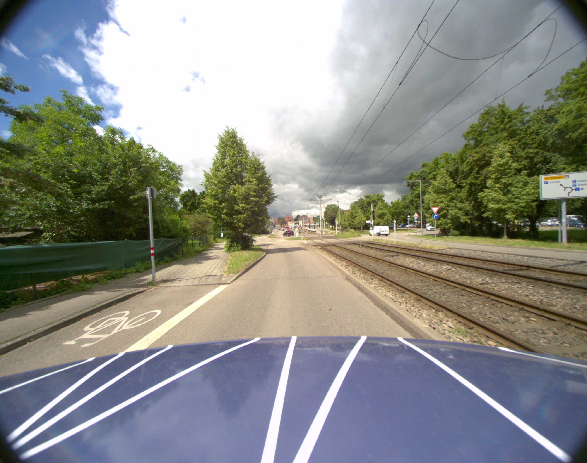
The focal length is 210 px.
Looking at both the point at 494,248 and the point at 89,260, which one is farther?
the point at 494,248

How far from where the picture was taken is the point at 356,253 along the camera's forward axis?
13793mm

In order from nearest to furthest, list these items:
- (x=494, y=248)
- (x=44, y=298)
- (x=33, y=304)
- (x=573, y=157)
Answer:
(x=33, y=304), (x=44, y=298), (x=494, y=248), (x=573, y=157)

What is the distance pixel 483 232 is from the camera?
29.7 metres

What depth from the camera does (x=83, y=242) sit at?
9632mm

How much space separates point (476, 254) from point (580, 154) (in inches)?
675

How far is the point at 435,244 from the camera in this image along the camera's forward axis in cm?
1623

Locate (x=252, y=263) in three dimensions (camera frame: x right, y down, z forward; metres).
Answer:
(-2.03, 1.46, 10.01)

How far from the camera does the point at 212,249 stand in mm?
20521

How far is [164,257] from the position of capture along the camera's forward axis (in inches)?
421

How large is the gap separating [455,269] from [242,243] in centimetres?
1319

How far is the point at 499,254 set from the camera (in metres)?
9.59

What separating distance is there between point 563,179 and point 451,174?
20.7 meters

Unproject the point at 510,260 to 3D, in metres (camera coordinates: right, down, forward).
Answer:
(8.96, 1.11, 8.56)

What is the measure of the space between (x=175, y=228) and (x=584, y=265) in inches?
706

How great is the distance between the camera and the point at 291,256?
537 inches

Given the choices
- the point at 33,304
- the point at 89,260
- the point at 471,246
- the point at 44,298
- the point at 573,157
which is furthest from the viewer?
the point at 573,157

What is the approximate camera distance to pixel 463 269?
7755 millimetres

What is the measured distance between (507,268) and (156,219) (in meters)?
15.6

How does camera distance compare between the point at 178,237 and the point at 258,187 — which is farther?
the point at 258,187

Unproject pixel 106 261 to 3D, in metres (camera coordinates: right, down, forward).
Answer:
(-5.96, 0.88, 6.52)

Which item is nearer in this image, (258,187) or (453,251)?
(453,251)

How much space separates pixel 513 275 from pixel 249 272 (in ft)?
30.5
